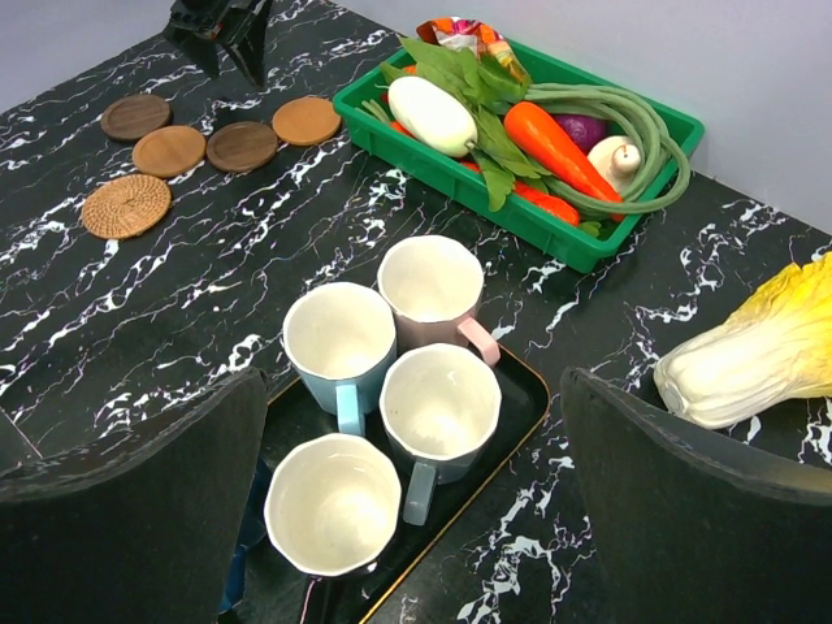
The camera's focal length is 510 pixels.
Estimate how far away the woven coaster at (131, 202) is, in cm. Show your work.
Real span ≈ 10.1 cm
Edges: (83, 224), (169, 190)
Span in the image = √((169 - 83)² + (224 - 190)²) = 92 px
Distance from the camera = focal length · real span / span in the image = 510 · 10.1 / 92 = 56.0 cm
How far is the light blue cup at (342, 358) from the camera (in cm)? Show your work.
Real span ≈ 7.8 cm
Edges: (305, 384), (394, 324)
Span in the image = √((394 - 305)² + (384 - 324)²) = 107 px
Distance from the camera = focal length · real span / span in the image = 510 · 7.8 / 107 = 37.2 cm
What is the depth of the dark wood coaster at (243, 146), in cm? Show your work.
Real span ≈ 9.0 cm
Edges: (207, 146), (277, 146)
Span in the image = 277 - 207 = 70 px
Distance from the camera = focal length · real span / span in the image = 510 · 9.0 / 70 = 65.6 cm
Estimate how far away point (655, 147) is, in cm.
51.8
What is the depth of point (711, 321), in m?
0.515
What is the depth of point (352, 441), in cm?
32.9
